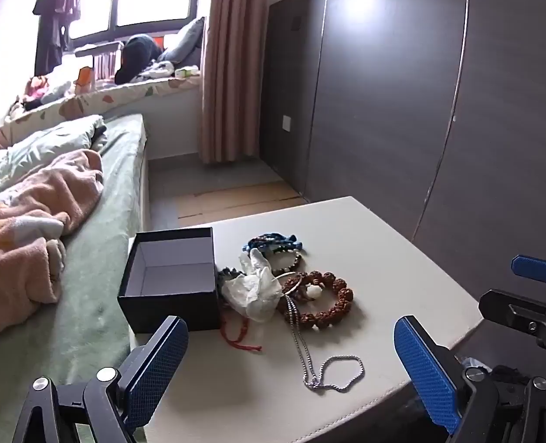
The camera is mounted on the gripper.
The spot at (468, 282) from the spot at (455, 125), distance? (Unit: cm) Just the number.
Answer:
45
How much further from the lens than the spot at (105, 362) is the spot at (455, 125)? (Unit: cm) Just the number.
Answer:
37
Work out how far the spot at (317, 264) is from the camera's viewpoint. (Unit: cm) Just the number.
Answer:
37
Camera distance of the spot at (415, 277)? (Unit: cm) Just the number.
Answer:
34
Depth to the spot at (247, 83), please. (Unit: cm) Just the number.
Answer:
159
